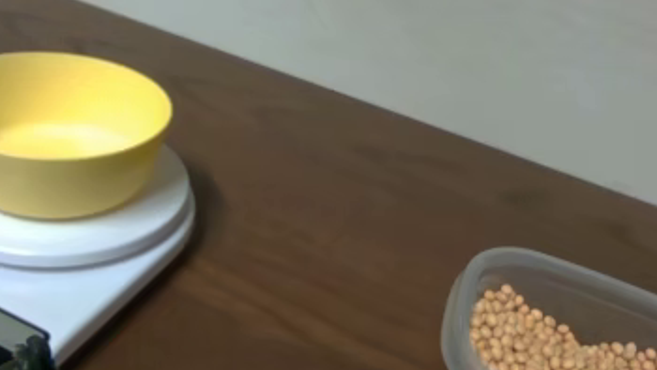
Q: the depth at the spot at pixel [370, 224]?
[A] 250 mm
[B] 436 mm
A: B
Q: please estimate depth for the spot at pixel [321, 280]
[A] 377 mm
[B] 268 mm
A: A
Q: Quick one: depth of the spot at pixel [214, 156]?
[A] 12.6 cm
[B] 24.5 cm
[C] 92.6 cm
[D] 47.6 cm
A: D
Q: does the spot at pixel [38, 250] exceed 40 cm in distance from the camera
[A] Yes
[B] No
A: B
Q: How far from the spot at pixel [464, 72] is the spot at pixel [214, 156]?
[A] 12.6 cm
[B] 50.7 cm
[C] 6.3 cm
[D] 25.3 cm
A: D
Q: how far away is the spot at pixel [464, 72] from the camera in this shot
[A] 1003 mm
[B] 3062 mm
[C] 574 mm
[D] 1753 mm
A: C
